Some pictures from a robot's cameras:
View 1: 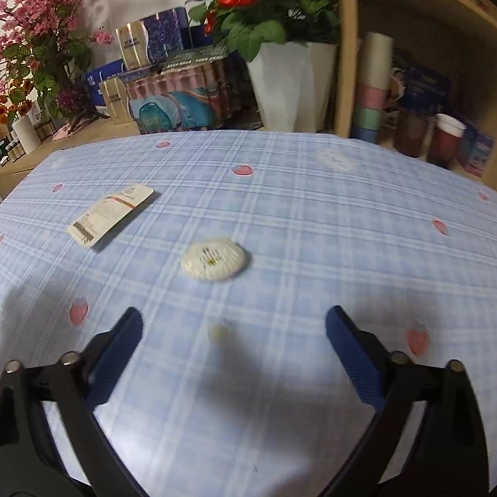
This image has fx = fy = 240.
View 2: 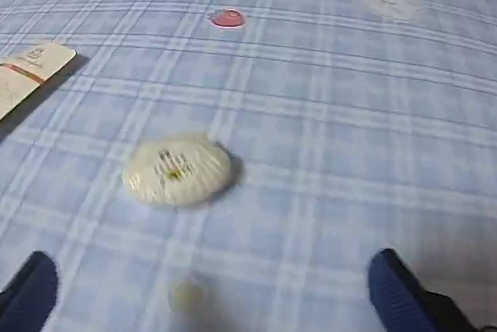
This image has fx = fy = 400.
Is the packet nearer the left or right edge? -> left
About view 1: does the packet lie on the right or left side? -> left
